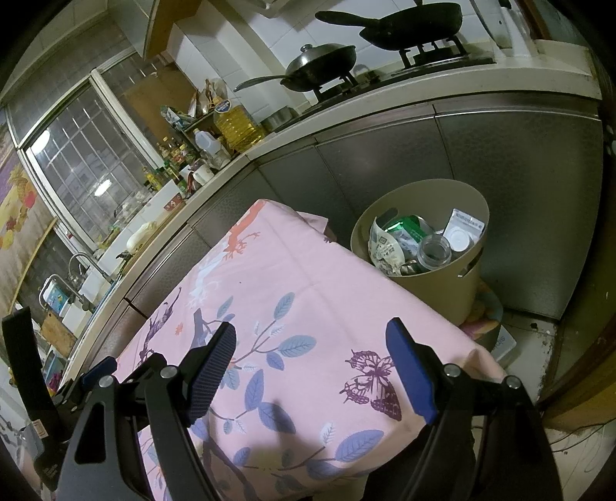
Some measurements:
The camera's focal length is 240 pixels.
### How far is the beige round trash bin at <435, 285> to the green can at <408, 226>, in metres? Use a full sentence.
The Euclidean distance from the beige round trash bin at <435, 285> to the green can at <408, 226> measures 0.114 m.

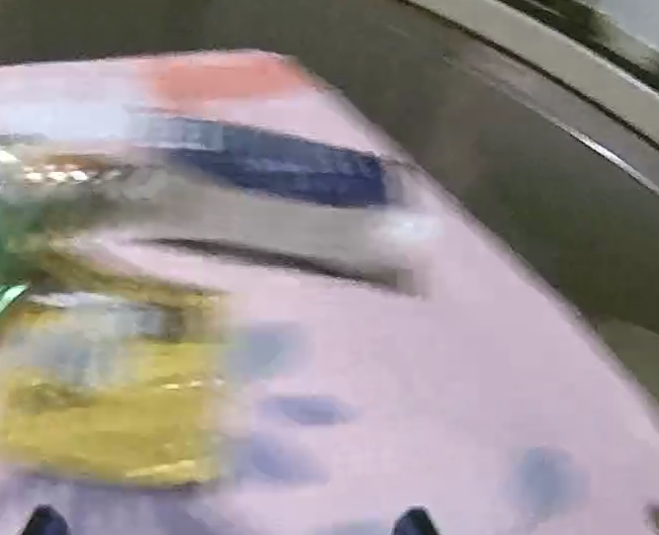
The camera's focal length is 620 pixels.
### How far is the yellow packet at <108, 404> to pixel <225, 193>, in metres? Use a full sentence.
The Euclidean distance from the yellow packet at <108, 404> to pixel <225, 193> measures 0.099 m.

